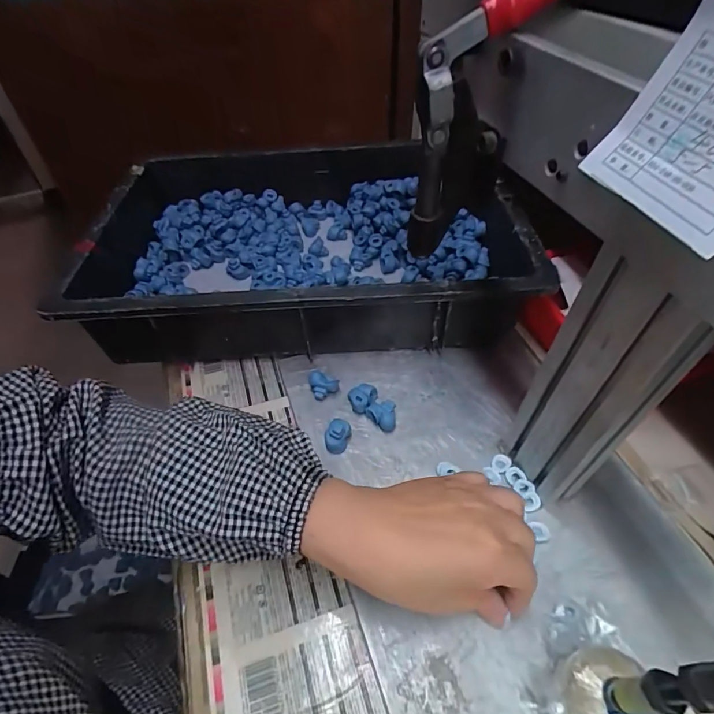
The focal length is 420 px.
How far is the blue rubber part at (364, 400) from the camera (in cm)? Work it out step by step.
Opposite edges: (362, 383), (362, 414)
Physical span ≈ 2.9 cm
Span in the image = 414 - 383 = 31 px
Distance from the camera = focal length * physical span / span in the image = 420 * 2.9 / 31 = 39.3 cm
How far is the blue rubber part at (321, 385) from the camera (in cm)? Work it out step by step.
Opposite edges: (318, 370), (318, 401)
Physical span ≈ 2.9 cm
Span in the image = 401 - 370 = 31 px
Distance from the camera = focal length * physical span / span in the image = 420 * 2.9 / 31 = 39.3 cm
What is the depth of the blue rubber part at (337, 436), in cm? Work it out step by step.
Opposite edges: (337, 418), (337, 454)
Physical span ≈ 3.1 cm
Span in the image = 454 - 418 = 36 px
Distance from the camera = focal length * physical span / span in the image = 420 * 3.1 / 36 = 36.2 cm
